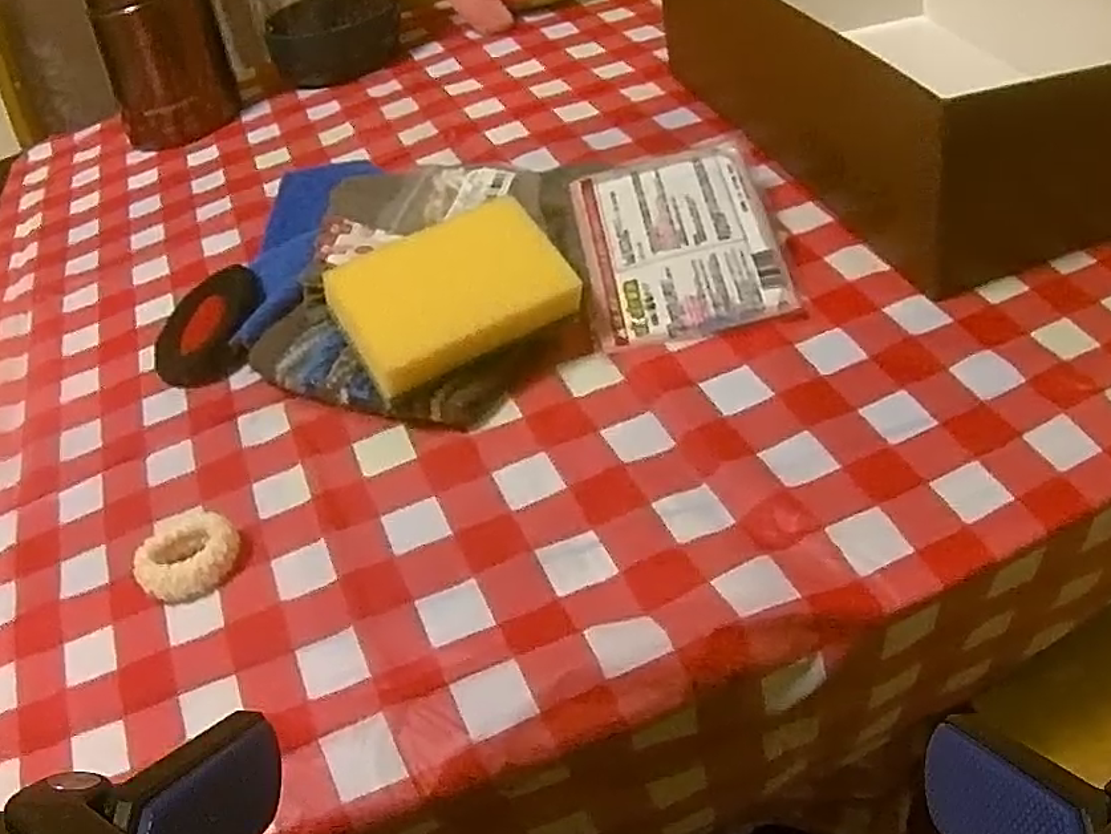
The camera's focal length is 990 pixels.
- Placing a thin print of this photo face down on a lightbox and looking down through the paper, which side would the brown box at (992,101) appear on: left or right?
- Left.
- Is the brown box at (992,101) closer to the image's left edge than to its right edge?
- No.
